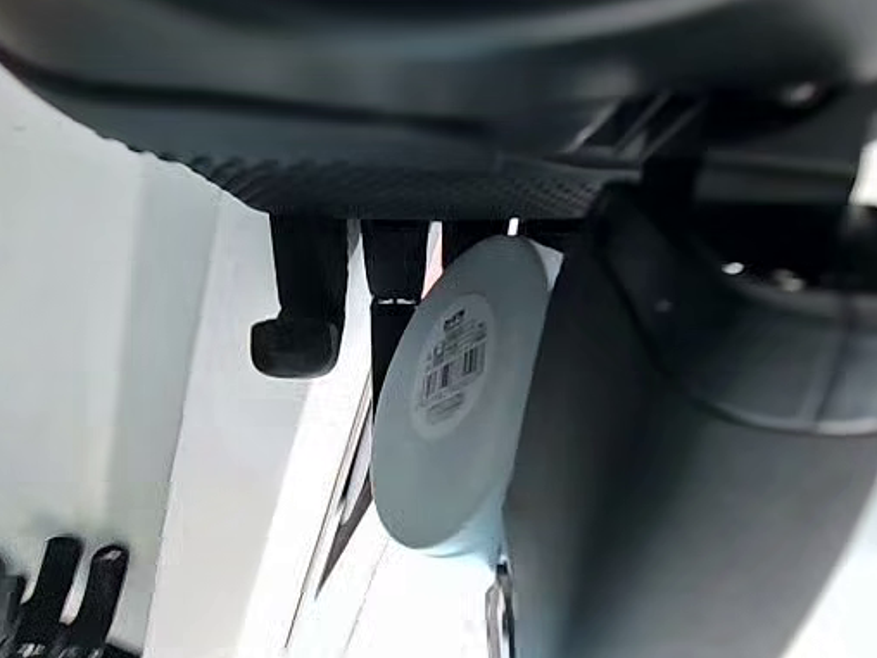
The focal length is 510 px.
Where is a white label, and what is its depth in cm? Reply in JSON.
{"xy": [460, 351], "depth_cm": 9.8}
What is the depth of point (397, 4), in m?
0.041
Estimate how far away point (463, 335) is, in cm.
9.9
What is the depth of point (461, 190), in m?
0.084
